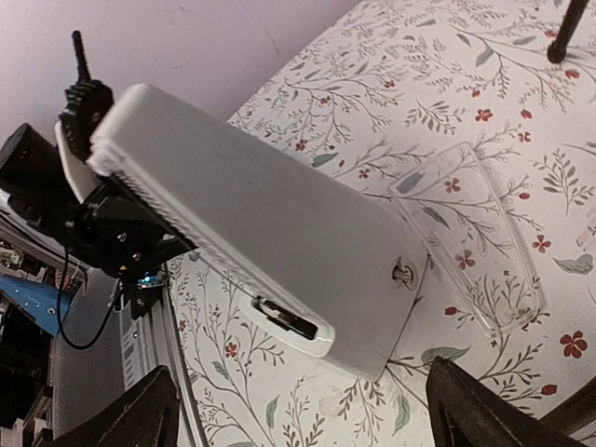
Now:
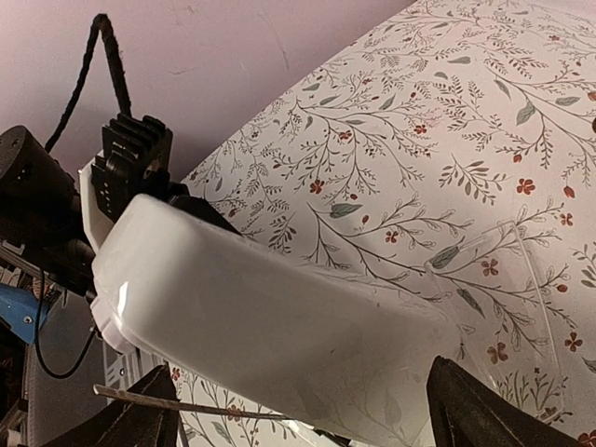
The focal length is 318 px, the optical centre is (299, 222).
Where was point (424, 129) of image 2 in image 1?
[392, 84]
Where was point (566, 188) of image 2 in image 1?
[523, 111]
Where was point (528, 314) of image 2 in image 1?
[492, 221]
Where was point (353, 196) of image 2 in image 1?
[331, 147]
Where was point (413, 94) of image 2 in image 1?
[383, 57]
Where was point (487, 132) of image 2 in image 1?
[448, 77]
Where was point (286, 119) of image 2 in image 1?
[276, 96]
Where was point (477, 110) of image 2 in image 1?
[439, 61]
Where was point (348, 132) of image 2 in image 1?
[328, 97]
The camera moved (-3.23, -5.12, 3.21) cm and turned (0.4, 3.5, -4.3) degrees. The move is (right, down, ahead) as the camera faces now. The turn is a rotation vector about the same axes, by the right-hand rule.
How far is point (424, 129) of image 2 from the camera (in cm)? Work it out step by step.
Match in image 1: (392, 84)
Lens distortion: too large to triangulate
Depth by eye ≈ 30.3 cm
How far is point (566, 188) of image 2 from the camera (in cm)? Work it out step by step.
Match in image 1: (523, 111)
Lens distortion: too large to triangulate
Depth by eye ≈ 19.2 cm
